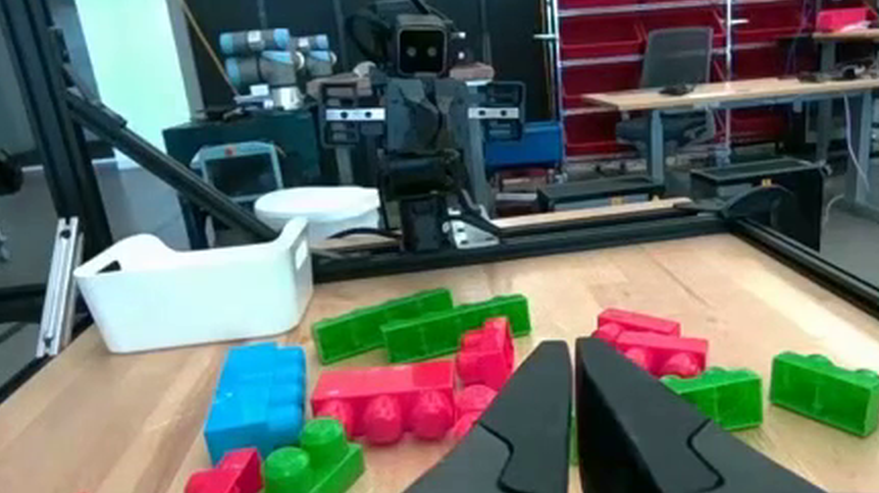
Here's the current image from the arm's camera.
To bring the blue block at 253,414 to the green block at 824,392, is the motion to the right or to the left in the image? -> right
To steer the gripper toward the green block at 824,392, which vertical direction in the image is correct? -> down
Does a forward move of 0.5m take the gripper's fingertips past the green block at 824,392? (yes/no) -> Yes
